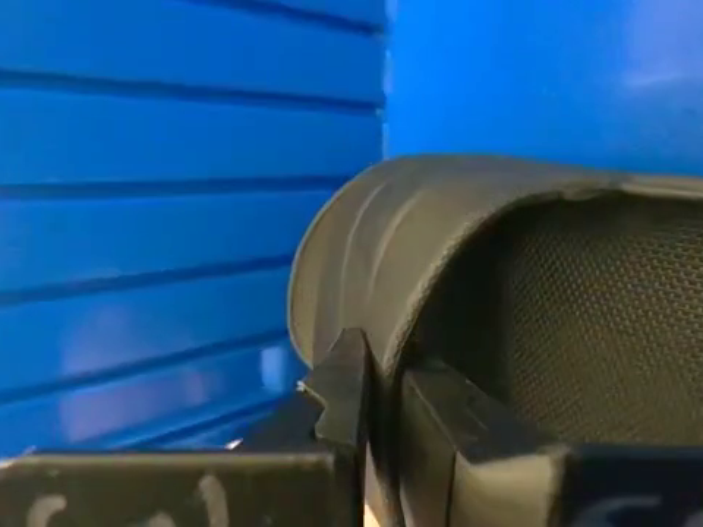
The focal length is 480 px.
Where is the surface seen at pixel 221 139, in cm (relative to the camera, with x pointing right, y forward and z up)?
(-4.7, 17.0, 4.5)

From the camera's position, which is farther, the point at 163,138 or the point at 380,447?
the point at 163,138

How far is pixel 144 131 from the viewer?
0.510ft

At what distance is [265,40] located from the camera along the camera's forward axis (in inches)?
6.76

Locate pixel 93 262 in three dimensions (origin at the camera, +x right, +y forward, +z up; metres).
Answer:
(-0.087, 0.155, 0.000)

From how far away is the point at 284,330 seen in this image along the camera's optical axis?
0.202 meters

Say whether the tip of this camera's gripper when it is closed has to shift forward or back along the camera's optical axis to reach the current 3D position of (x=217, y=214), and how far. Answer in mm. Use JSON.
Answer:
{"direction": "forward", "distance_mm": 65}

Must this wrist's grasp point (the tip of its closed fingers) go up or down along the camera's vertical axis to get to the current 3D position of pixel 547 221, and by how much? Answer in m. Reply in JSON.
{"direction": "up", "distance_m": 0.032}

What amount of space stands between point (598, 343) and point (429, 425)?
9.6 centimetres

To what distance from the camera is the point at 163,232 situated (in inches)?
6.52

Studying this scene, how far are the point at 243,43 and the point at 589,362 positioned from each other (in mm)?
155

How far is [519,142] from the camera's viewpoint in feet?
0.637

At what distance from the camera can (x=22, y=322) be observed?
145mm

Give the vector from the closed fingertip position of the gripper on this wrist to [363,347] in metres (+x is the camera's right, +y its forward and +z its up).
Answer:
(-0.003, -0.016, 0.003)

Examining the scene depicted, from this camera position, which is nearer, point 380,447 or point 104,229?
point 380,447

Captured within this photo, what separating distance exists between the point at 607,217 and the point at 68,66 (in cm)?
16.4

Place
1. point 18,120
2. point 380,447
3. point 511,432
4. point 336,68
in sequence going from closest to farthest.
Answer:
point 511,432
point 380,447
point 18,120
point 336,68

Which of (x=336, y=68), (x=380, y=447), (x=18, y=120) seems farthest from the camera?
(x=336, y=68)

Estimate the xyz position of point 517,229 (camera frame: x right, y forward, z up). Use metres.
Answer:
(0.051, 0.150, 0.011)

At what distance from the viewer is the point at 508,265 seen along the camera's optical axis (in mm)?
153

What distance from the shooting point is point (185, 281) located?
174 millimetres

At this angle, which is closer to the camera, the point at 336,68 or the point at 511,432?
the point at 511,432

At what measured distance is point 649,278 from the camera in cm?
13.1

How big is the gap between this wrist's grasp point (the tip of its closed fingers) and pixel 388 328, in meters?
0.021

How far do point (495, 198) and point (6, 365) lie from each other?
15.3cm

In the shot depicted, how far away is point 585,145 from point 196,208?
143 mm

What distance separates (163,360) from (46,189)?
0.236 ft
